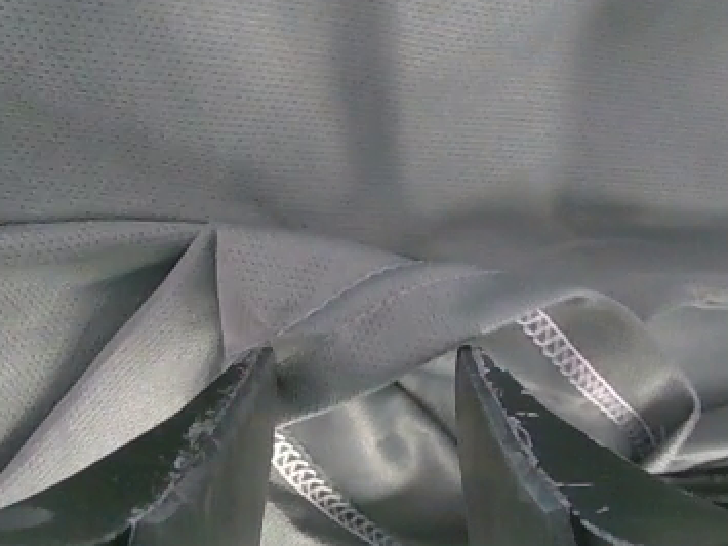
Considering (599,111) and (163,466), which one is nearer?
(163,466)

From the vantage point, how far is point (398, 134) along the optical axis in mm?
163

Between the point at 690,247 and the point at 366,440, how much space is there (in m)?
0.093

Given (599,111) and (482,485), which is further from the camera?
(599,111)

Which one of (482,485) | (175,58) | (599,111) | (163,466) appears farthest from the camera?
(599,111)

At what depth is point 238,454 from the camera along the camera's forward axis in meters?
0.111

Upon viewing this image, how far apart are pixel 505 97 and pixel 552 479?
10.0 centimetres

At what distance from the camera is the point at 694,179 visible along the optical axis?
18.8 centimetres

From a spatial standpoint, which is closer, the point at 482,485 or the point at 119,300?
the point at 482,485

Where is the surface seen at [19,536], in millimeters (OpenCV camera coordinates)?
(-28, 21, 64)

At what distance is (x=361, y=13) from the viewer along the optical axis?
14.9 cm

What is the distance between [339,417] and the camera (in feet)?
0.591

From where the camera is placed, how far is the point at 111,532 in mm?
65

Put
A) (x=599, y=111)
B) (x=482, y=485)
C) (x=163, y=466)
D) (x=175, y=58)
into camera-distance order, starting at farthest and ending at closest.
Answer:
(x=599, y=111) > (x=175, y=58) > (x=482, y=485) > (x=163, y=466)

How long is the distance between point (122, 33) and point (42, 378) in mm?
73

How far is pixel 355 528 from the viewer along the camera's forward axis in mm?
194

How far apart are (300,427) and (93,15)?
0.317 ft

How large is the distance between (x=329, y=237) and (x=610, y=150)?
6.7 cm

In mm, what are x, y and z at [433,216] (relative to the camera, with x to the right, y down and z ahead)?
(15, -13, 174)

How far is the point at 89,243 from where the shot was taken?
0.490 feet

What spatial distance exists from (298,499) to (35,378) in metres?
0.066

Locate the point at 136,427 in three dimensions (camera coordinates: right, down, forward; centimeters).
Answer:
(-4.8, 3.2, 16.6)

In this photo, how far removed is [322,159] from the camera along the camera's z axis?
16.1 cm
